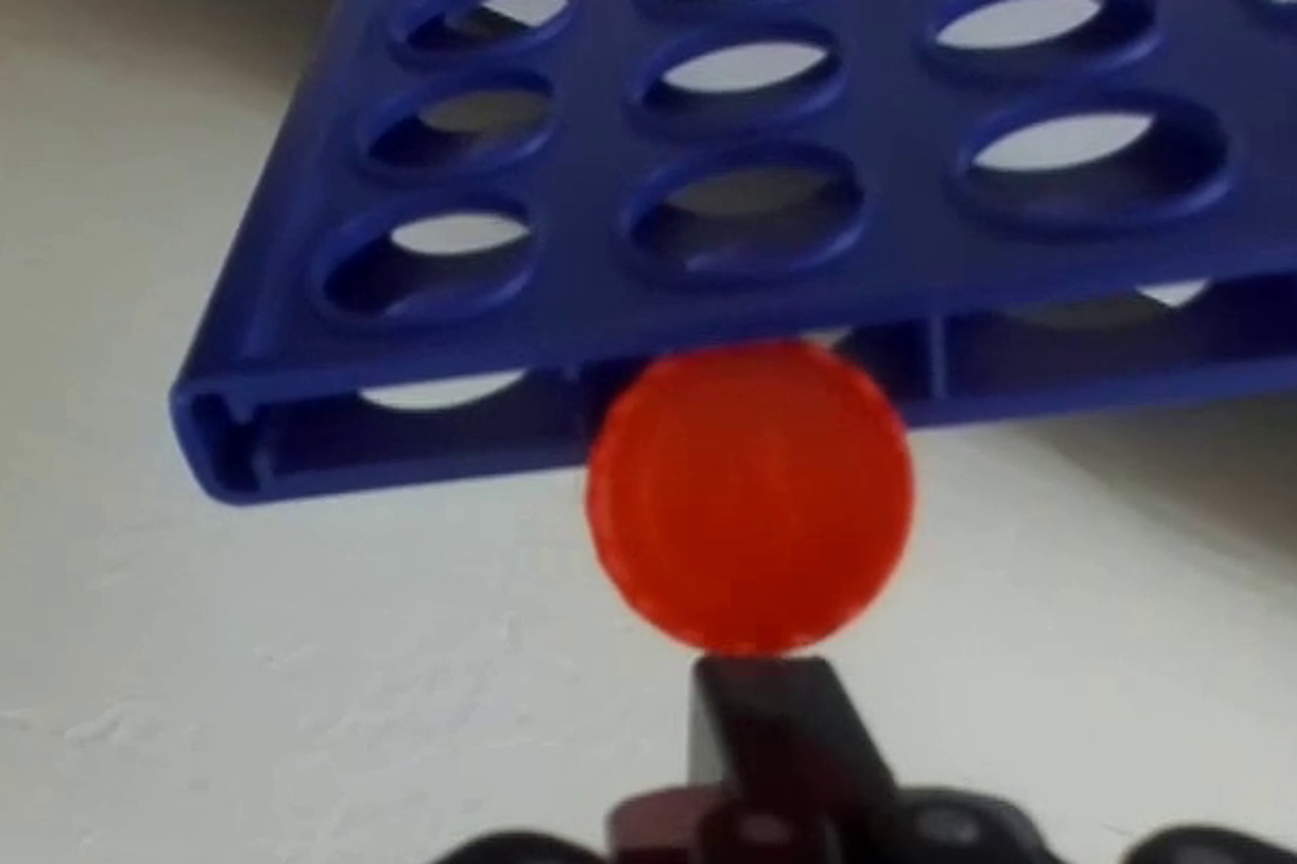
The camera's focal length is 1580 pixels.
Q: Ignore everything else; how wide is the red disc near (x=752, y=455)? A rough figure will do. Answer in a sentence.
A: My estimate is 0.03 m.
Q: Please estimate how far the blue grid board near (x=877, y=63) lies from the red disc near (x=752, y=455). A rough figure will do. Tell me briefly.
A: About 0.06 m apart.
